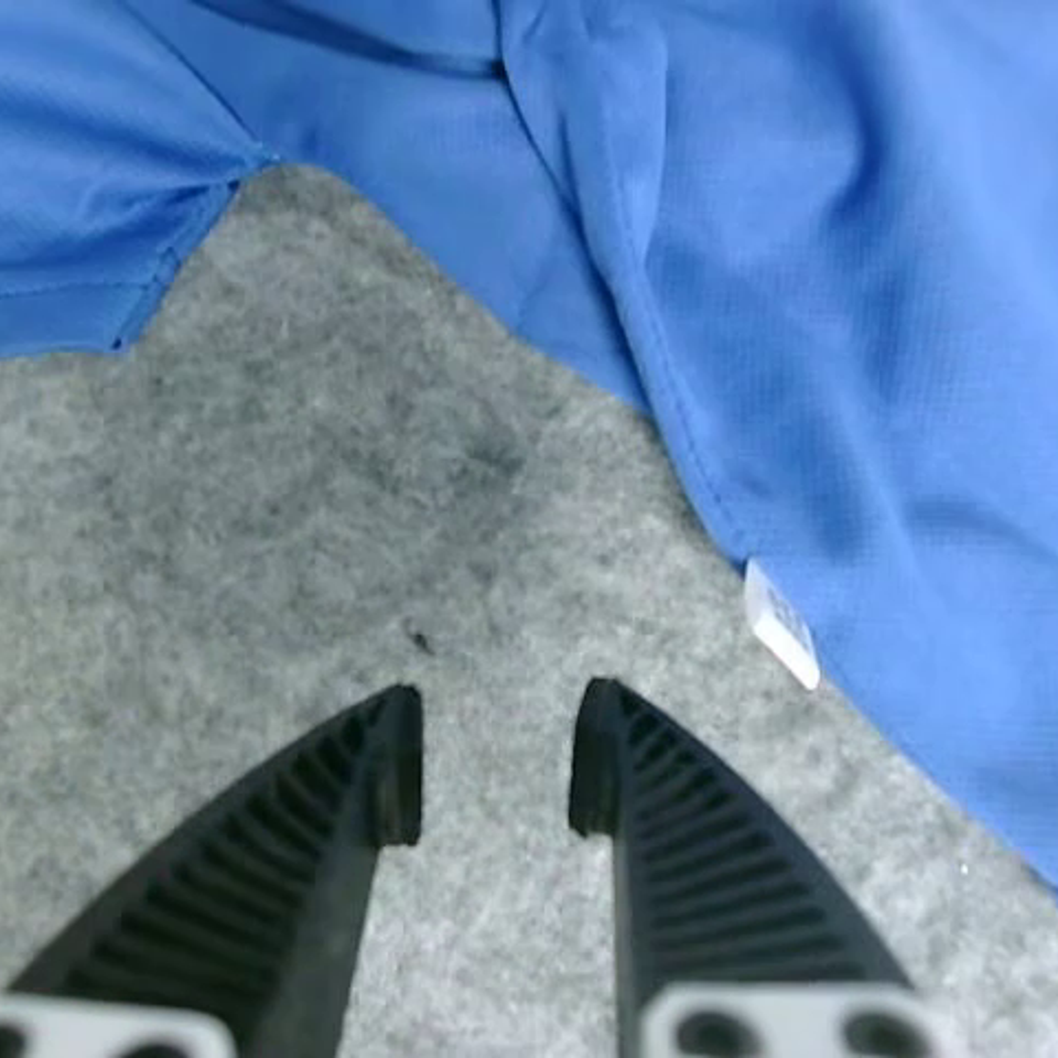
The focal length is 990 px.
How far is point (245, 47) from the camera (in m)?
0.178
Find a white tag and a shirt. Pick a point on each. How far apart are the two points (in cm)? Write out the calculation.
White tag: pixel (781, 622), depth ≈ 16.8 cm
Shirt: pixel (880, 331), depth ≈ 17.4 cm
Offset across the image ≈ 5.4 cm
Depth offset = 17.4 − 16.8 = 0.6 cm
Total distance = √(offset across the image² + depth offset²) = √(5.4² + 0.6²) = 5.4 cm
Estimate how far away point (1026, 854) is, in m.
0.167
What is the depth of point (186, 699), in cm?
16.5
